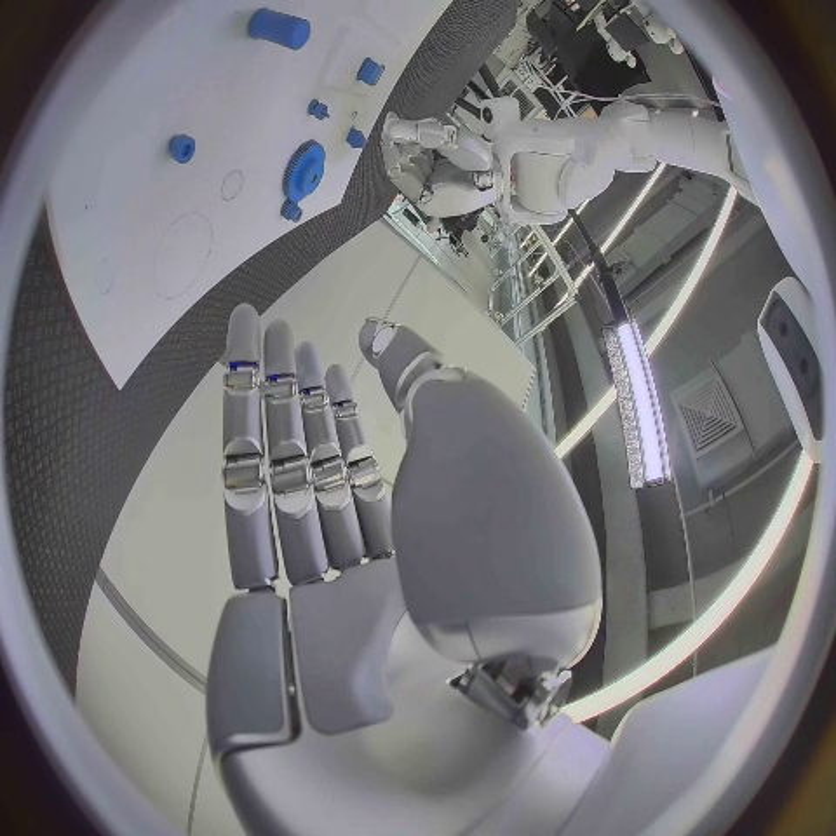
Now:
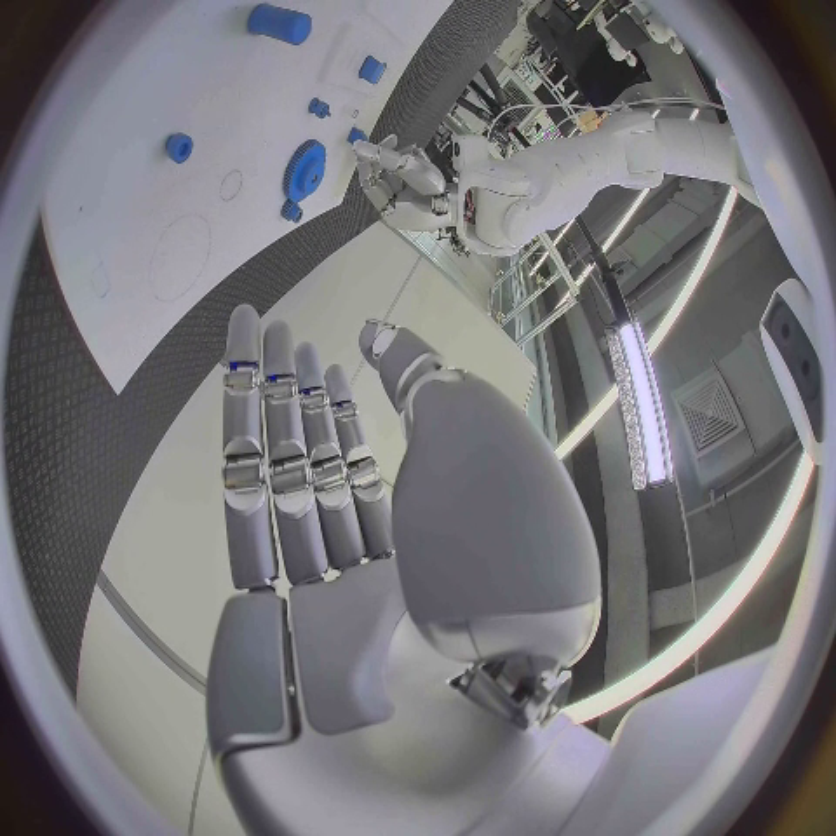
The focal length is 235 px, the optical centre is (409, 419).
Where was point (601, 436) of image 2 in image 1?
[600, 435]
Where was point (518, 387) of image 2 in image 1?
[517, 386]
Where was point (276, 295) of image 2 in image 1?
[276, 293]
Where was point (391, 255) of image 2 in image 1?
[390, 254]
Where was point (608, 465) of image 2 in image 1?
[607, 465]
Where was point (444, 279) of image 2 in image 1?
[443, 278]
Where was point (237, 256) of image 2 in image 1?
[238, 255]
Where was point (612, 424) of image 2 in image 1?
[610, 423]
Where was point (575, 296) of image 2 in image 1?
[574, 296]
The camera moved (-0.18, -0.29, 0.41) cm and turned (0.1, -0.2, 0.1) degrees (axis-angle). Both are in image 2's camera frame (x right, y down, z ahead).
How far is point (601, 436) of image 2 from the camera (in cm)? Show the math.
In image 1: (600, 435)
Lens distortion: too large to triangulate
Depth by eye: about 212.3 cm
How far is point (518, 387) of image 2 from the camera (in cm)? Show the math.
In image 1: (517, 386)
Lens distortion: small
With the camera's turn undone = (517, 386) rotated by (-0.1, 0.2, -0.1) degrees = (518, 386)
Shift in y = 386 - 387 = -1 px, too small to triangulate
Depth by eye: about 144.3 cm
